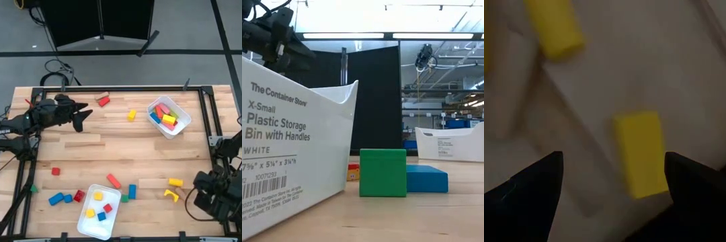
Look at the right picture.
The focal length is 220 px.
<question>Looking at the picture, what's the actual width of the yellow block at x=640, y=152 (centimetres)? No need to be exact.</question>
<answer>3 cm</answer>
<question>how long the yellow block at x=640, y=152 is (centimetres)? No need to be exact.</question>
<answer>6 cm</answer>
